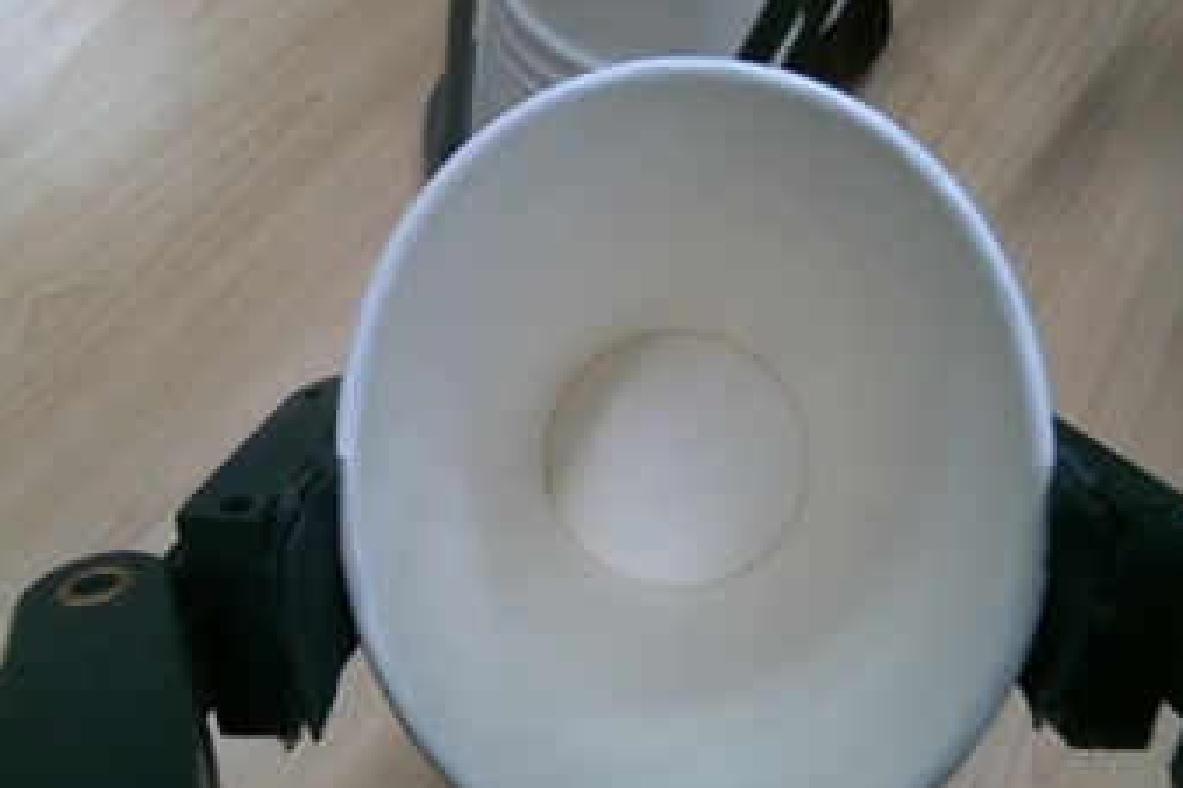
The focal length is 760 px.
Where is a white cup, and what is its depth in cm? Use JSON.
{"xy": [698, 443], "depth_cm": 13.8}
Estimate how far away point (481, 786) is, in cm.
7.2
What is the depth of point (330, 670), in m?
0.077
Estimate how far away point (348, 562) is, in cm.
7.7
